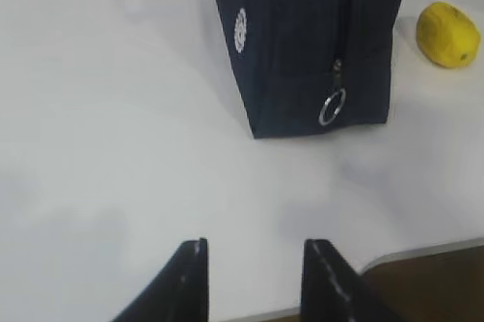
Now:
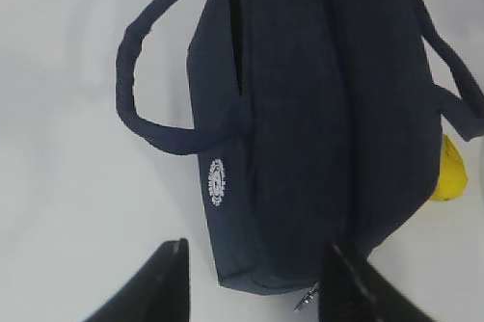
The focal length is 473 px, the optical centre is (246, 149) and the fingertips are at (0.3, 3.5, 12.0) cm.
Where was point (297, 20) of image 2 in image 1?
out of view
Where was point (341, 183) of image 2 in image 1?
out of view
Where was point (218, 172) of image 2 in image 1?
[241, 21]
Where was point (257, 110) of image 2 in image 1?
out of view
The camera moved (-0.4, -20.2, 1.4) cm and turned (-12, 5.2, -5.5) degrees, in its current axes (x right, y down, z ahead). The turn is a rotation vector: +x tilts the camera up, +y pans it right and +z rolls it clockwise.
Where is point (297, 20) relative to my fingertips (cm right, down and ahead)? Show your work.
Match in image 1: out of view, so can't triangulate
Depth ~ 24.2 cm
Right of the camera = (x - centre x) * depth / focal length = (297 - 246) * 24.2 / 473 = 2.6 cm
Down from the camera = (y - centre y) * depth / focal length = (20 - 149) * 24.2 / 473 = -6.6 cm
Offset = (right, down, depth) - fingertips = (2.6, -6.6, 24.2) - (0.3, 3.5, 12.0) = (2.3, -10.1, 12.2) cm
Would closing now pinch that exact spot? no
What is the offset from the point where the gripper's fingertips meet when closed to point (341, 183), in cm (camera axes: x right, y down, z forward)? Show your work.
Match in image 1: out of view, so can't triangulate
Depth ~ 23.6 cm
Right of the camera = (x - centre x) * depth / focal length = (341 - 246) * 23.6 / 473 = 4.7 cm
Down from the camera = (y - centre y) * depth / focal length = (183 - 149) * 23.6 / 473 = 1.7 cm
Offset = (right, down, depth) - fingertips = (4.7, 1.7, 23.6) - (0.3, 3.5, 12.0) = (4.4, -1.8, 11.6) cm
Would closing now pinch that exact spot? no
